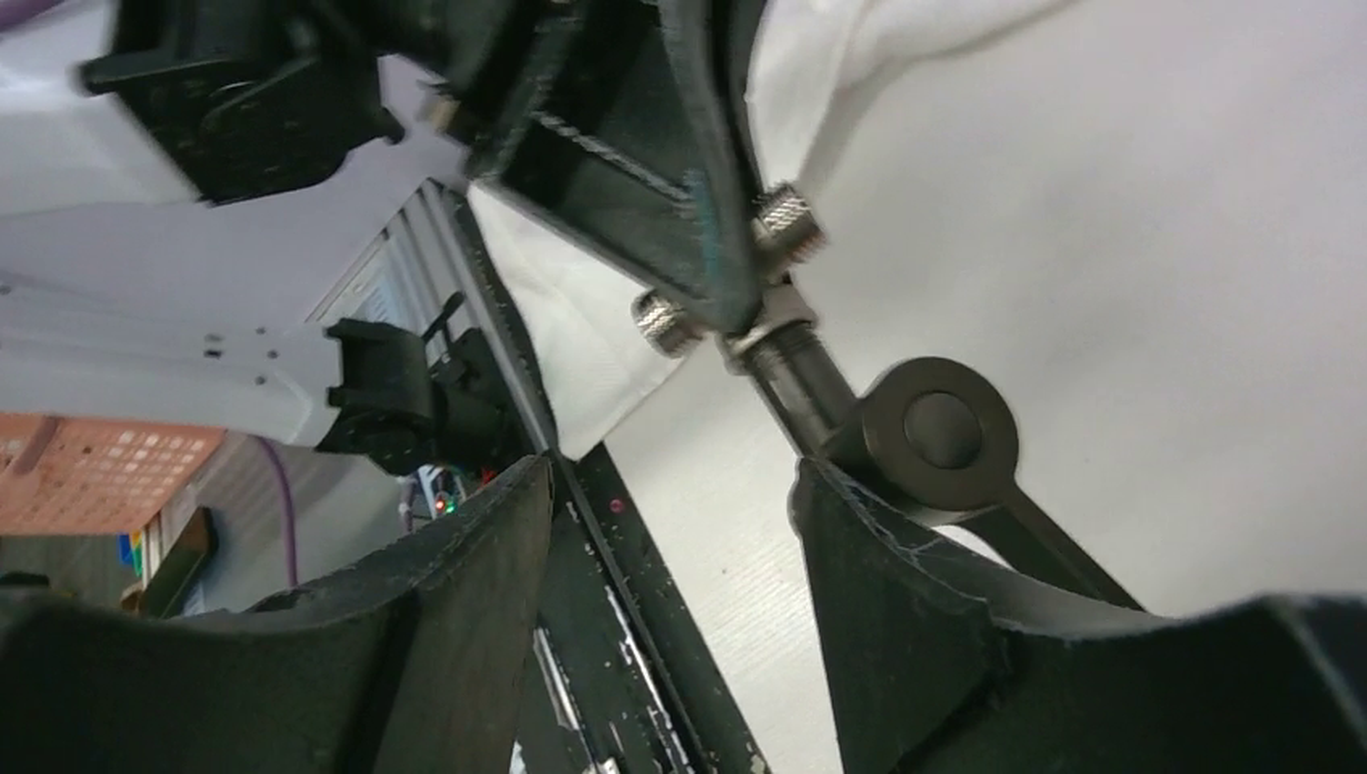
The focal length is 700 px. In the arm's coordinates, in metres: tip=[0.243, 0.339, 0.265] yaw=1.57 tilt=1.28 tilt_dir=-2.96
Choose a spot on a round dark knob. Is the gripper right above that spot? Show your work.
Round dark knob: pixel (942, 426)
Where the gripper would land: (941, 564)
Gap right in the picture ≈ 0.054 m
Gap up in the picture ≈ 0.003 m
Picture right, in the arm's axes = (cos(yaw), sin(yaw)) = (cos(1.57), sin(1.57)) = (0.001, 1.000)
Picture up, in the arm's axes = (-sin(yaw), cos(yaw)) = (-1.000, 0.001)
Move = gap right * picture right + gap up * picture up = 0.054 * (0.001, 1.000) + 0.003 * (-1.000, 0.001) = (-0.003, 0.054) m
Target = tip + move = (0.243, 0.339) + (-0.003, 0.054) = (0.240, 0.393) m
Distance to move = sqrt((-0.003)^2 + 0.054^2) = 0.054 m
Lined up (within 0.02 m)? 0.054 >= 0.02, so no
